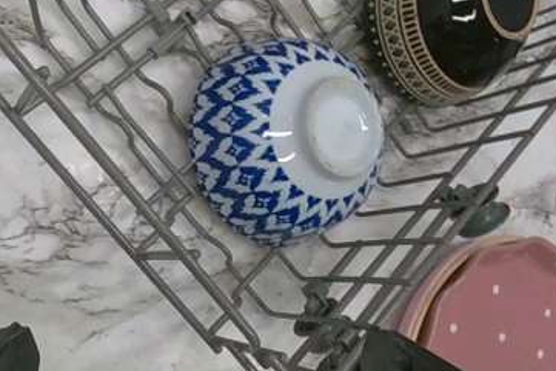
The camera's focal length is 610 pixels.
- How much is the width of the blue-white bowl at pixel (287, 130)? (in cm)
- 10 centimetres
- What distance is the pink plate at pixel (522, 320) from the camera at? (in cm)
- 43 centimetres
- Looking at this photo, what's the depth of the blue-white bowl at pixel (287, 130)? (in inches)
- 11 inches
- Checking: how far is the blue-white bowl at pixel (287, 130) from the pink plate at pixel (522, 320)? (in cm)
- 25 centimetres
